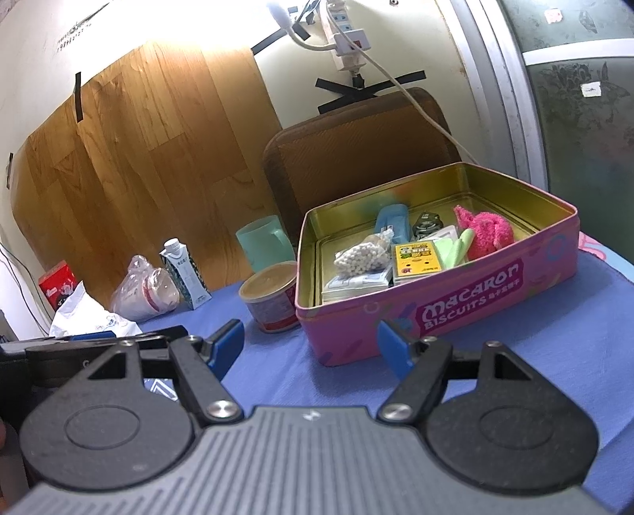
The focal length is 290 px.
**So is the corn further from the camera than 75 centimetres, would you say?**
no corn in this image

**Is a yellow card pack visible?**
yes

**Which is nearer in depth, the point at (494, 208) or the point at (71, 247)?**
the point at (494, 208)

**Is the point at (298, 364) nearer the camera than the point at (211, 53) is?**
yes

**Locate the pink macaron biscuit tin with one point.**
(456, 305)

